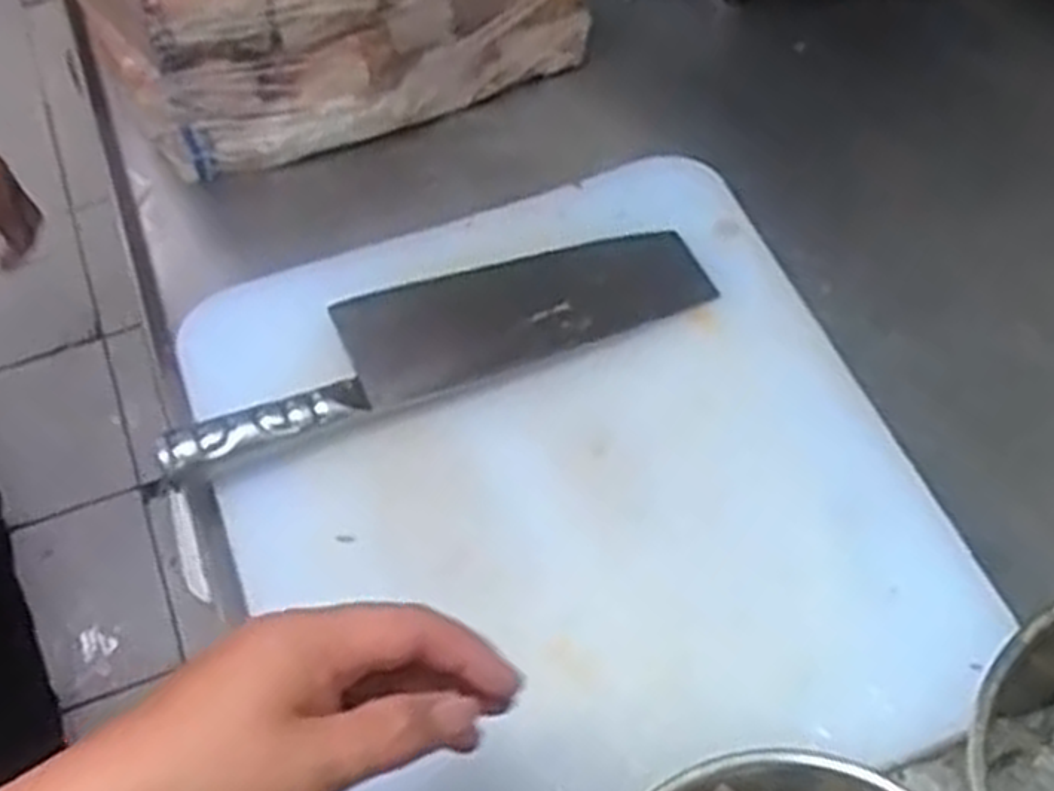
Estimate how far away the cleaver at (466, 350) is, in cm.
65.9
